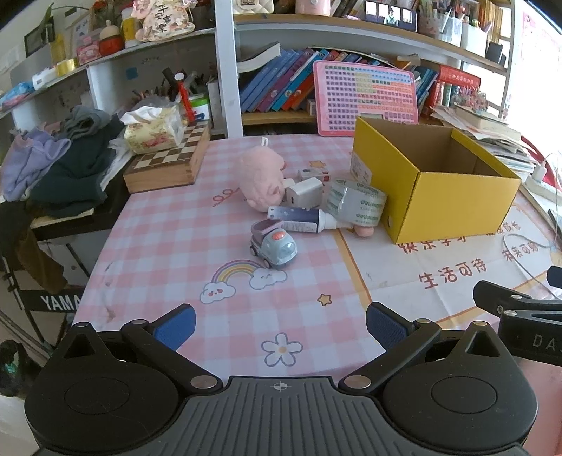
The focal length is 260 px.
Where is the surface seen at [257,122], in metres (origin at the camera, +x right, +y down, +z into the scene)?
(-0.065, -0.326, 0.656)

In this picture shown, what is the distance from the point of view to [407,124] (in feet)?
1.432

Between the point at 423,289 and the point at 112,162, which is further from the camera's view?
the point at 112,162

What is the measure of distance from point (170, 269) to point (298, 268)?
16.9 cm

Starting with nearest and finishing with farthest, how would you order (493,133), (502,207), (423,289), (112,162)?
(423,289)
(502,207)
(112,162)
(493,133)

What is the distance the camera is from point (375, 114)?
24.99 inches

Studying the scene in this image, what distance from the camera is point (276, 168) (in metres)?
0.394

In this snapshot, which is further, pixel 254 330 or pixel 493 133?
pixel 493 133

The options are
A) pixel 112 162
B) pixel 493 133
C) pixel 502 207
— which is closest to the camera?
pixel 502 207

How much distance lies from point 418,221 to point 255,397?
34.0 centimetres

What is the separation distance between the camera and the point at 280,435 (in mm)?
43

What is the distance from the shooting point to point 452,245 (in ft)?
1.141

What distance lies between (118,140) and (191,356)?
539mm

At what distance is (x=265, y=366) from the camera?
234mm

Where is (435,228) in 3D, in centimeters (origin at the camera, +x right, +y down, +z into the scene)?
(22.6, -2.1, 34.0)

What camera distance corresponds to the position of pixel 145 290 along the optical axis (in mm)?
299

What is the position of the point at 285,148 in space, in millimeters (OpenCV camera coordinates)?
(9, -219, 586)

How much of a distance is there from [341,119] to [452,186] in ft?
1.420

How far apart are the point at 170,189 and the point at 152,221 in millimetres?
99

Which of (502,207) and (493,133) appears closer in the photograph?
(502,207)

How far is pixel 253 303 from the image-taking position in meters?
0.289

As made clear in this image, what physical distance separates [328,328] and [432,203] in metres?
0.211

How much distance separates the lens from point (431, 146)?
46.8cm
